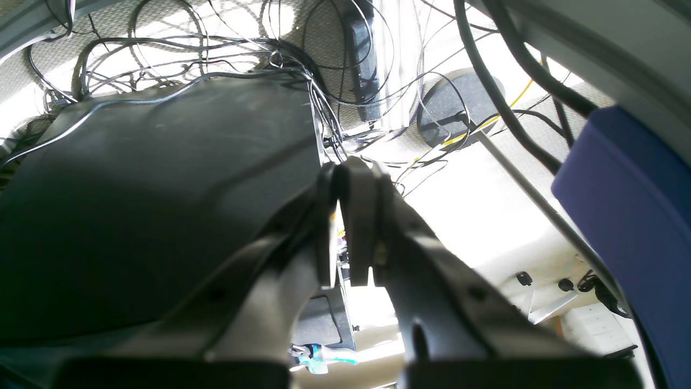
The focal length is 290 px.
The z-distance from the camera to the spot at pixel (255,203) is 0.349 meters.
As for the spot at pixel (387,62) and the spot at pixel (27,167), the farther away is the spot at pixel (387,62).
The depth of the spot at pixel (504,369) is 0.039 meters.
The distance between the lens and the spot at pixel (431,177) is 0.992 meters.
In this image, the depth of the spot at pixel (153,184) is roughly 0.377 meters.
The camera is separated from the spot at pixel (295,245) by 0.080 meters.
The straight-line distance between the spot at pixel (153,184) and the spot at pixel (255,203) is 0.146 meters.
